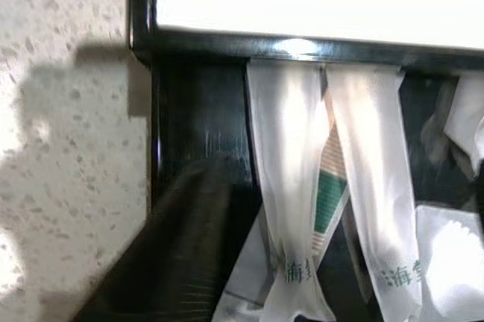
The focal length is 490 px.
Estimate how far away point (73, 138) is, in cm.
23.0
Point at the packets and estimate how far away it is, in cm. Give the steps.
Location: (372, 220)
Endpoints: (351, 200), (413, 194)
Span in pixels = √((413 - 351)² + (200 - 194)²) = 62 px
Physical span ≈ 3.0 cm
Depth = focal length × physical span / span in pixels = 490 × 3.0 / 62 = 23.7 cm
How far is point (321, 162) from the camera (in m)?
0.226
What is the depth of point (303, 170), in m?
0.217
